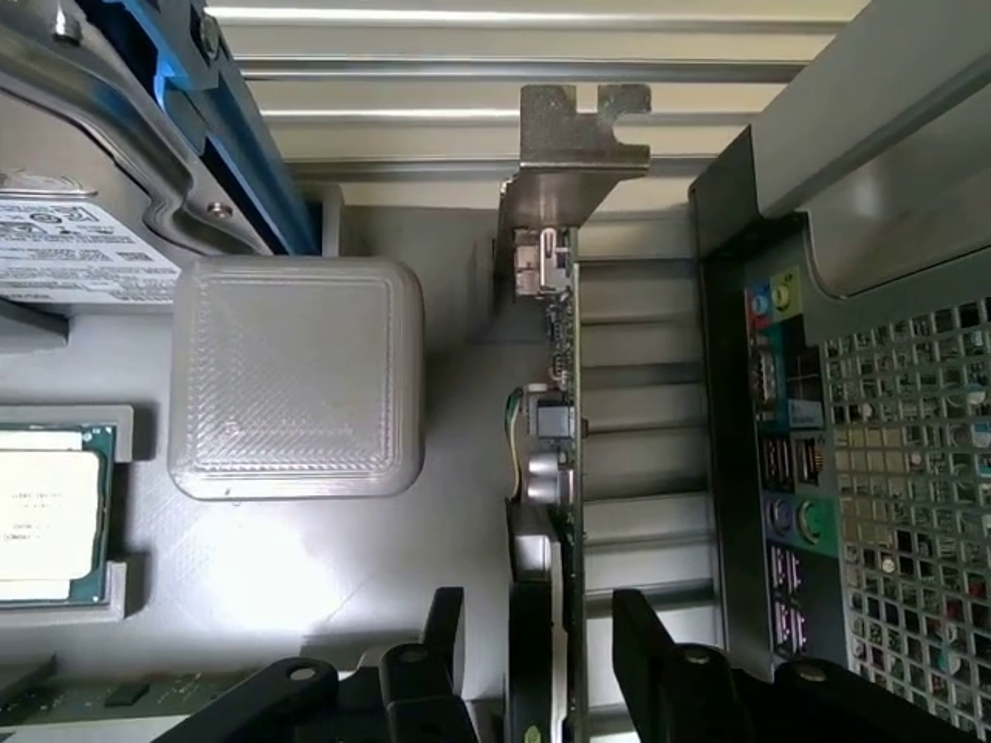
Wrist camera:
Q1. Quick one: the grey square block near [296, 381] narrower than 10 millimeters? (Y/N)
A1. N

Q2. In the frame, which way do you look from the grey square block near [296, 381] to find the processor chip: down or up?
A2. down

Q3. Going by the photo, to move the gpu to where the grey square block near [296, 381] is, would you go right or left?
A3. left

Q4. The processor chip doesn't move. Which way, right or left, does the gpu need to travel in the image to reach it?
A4. left

Q5. i need to know: does the grey square block near [296, 381] go farther from the camera or closer to the camera when it's moved to the processor chip?
A5. farther

Q6. What depth direction, closer to the camera or farther from it, takes the grey square block near [296, 381] to the gpu?
A6. farther

